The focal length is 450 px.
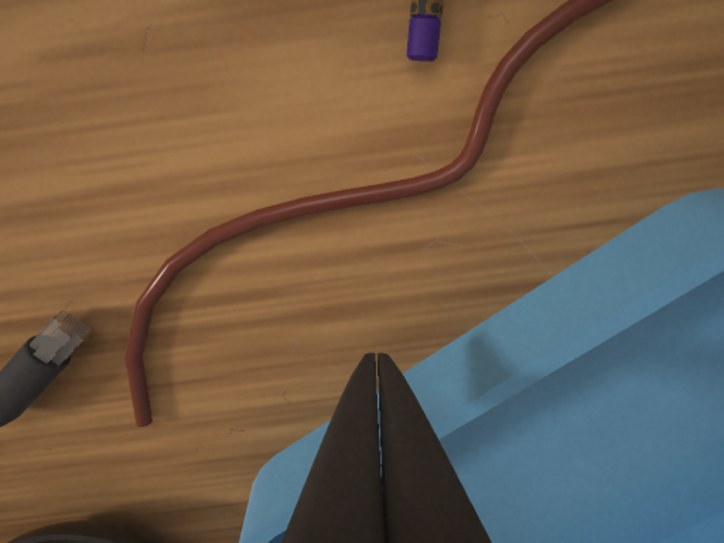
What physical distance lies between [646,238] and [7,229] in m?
0.21

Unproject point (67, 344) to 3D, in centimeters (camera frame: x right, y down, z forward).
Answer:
(-10.1, 2.5, 15.3)

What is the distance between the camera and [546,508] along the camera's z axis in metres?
0.20

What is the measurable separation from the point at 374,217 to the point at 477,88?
0.05 metres

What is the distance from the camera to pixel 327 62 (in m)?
0.13

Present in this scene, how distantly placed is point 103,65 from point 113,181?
0.112 ft

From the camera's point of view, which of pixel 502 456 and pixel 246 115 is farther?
pixel 502 456

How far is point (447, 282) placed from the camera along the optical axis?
161 millimetres

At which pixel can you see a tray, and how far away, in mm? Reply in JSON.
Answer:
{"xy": [590, 419], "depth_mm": 183}

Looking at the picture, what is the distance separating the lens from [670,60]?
13.6cm

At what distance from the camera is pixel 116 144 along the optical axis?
0.14m

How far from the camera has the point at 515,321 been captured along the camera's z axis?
0.511ft

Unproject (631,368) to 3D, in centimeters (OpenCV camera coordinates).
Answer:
(10.5, 3.8, 17.4)

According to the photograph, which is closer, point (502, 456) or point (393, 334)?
point (393, 334)

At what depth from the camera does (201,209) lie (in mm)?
148

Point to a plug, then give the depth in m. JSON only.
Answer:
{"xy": [38, 364], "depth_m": 0.152}

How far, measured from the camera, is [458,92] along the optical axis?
13.7cm

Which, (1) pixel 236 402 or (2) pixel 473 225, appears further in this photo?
(1) pixel 236 402

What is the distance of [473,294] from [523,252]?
0.076 feet
